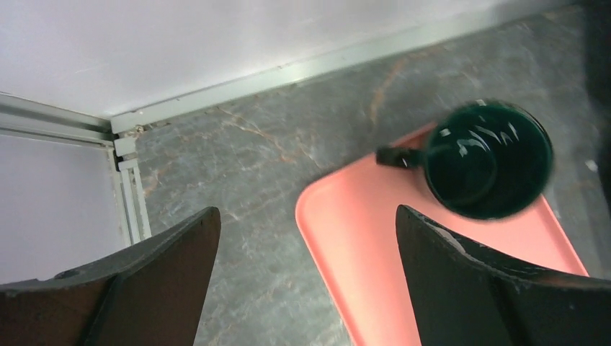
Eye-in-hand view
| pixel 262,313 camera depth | 338 mm |
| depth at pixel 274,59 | 340 mm |
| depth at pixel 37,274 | 288 mm |
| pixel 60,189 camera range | 330 mm |
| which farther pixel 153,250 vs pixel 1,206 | pixel 1,206 |
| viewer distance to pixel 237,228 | 346 mm |
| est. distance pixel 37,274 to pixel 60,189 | 89 mm |
